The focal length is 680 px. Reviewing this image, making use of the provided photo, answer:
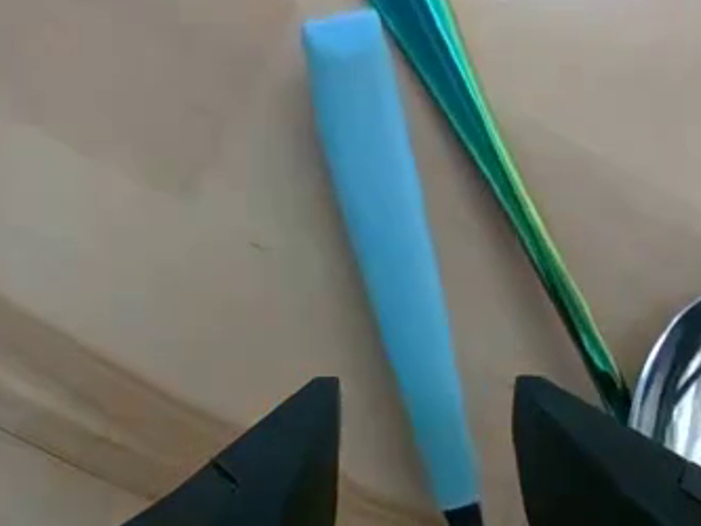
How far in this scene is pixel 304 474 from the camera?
0.075 m

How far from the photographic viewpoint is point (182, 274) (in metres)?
0.130

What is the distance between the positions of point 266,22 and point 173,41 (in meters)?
0.018

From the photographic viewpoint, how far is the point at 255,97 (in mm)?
134

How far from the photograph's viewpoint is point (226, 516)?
0.064 metres

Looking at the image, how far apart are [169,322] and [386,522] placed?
55 millimetres

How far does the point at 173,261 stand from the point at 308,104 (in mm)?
40

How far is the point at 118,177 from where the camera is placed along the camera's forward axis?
0.434ft

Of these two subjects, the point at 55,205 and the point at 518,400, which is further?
the point at 55,205

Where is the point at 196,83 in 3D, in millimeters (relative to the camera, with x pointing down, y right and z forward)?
(-34, -29, 135)

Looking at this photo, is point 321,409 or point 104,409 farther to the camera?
point 104,409

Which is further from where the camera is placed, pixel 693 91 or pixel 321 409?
pixel 693 91

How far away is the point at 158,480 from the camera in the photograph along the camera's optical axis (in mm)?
125

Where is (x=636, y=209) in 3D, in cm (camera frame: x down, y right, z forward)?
(-1.0, 5.6, 13.2)

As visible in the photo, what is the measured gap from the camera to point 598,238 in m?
0.131

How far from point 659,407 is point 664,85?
0.208 feet

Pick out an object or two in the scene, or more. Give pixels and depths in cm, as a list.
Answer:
- teal-handled utensil (401, 280): 12.5 cm
- iridescent handle (491, 165): 13.1 cm

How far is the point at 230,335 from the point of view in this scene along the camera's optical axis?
0.129 meters
